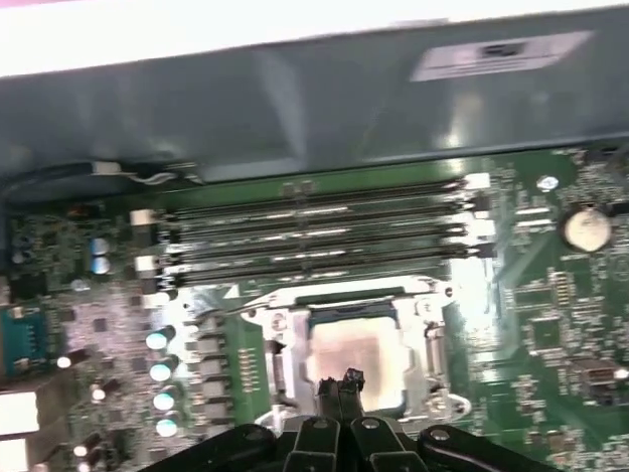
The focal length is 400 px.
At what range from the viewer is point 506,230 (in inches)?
7.54

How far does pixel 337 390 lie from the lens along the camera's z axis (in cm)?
14.6

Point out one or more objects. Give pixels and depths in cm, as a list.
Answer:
- motherboard socket [277, 341]: 18.8 cm
- cpu [360, 345]: 18.4 cm

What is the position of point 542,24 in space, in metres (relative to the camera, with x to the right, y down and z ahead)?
(0.040, -0.037, 0.069)

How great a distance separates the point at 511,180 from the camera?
0.628 feet

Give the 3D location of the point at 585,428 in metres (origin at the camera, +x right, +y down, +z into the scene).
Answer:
(0.132, 0.094, 0.191)

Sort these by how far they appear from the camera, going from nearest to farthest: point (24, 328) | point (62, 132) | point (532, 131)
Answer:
point (62, 132) < point (532, 131) < point (24, 328)

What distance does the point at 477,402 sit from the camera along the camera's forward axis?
192mm

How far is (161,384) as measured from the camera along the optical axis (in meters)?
0.19

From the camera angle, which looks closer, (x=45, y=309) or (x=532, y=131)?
(x=532, y=131)

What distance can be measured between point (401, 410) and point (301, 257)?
8.6 cm

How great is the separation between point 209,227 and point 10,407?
112 mm

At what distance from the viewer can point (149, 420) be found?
0.19m

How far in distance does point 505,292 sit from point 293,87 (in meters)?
0.15

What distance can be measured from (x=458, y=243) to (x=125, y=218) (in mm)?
161

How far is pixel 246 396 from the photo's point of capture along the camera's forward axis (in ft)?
0.63

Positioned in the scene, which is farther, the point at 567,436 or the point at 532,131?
the point at 567,436

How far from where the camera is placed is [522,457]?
9.4 centimetres
